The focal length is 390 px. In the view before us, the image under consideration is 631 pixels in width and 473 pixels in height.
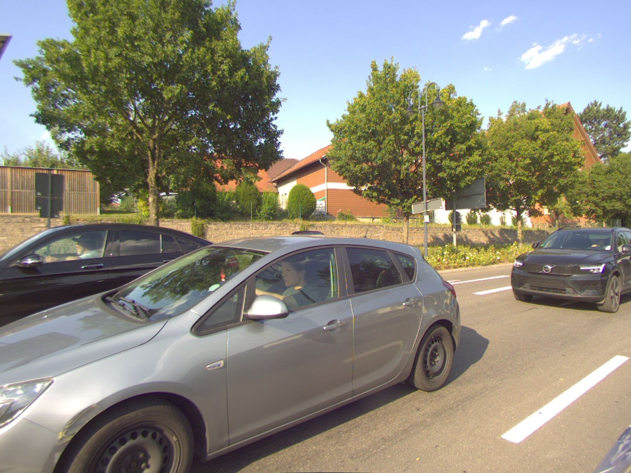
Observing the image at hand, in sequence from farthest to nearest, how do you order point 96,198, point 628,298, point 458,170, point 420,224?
point 420,224 > point 96,198 > point 458,170 > point 628,298

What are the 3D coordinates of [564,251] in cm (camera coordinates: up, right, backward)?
(-29, 503, -775)

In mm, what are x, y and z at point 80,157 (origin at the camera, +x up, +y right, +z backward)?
(1988, -6108, -10377)

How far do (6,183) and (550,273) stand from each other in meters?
25.9

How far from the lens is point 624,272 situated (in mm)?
7500

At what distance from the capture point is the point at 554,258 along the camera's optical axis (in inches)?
298

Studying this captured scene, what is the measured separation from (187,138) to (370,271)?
7.78 metres

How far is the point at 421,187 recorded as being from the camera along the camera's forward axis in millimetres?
18649

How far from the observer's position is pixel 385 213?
32.2m

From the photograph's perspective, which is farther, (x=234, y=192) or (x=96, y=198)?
(x=234, y=192)

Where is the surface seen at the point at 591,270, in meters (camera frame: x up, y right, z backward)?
(-0.61, 5.10, -7.09)

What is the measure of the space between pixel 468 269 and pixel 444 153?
180 inches

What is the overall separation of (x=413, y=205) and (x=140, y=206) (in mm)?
16395

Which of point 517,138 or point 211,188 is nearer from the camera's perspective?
point 517,138

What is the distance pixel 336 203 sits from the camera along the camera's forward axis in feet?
100

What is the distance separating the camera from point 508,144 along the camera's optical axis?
22.4m

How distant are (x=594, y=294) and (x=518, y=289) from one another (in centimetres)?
150

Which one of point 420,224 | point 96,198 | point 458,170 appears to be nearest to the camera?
point 458,170

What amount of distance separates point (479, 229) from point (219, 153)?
2566cm

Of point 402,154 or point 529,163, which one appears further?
point 529,163

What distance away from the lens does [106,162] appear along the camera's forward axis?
429 inches

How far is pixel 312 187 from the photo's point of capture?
33505 millimetres

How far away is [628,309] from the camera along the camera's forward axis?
288 inches
